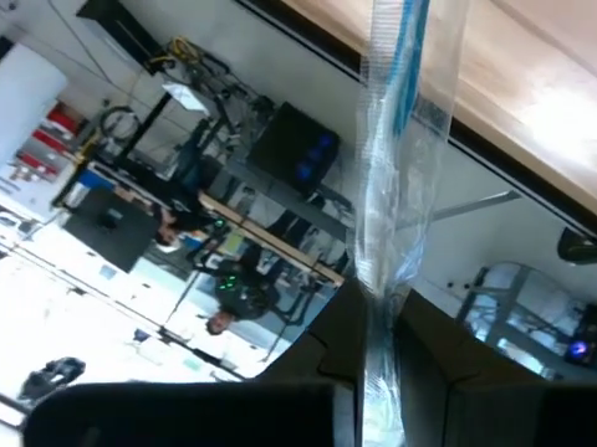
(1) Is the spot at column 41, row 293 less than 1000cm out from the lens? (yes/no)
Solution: Yes
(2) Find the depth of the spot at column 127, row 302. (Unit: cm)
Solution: Looks like 424cm.
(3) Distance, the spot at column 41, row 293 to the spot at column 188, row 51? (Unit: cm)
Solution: Just about 286cm.
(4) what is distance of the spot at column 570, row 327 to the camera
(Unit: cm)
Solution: Its depth is about 278cm.
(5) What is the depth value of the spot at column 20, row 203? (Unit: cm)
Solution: I'd estimate 420cm.
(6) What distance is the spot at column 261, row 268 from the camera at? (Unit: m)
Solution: The spot at column 261, row 268 sits about 3.72m away.
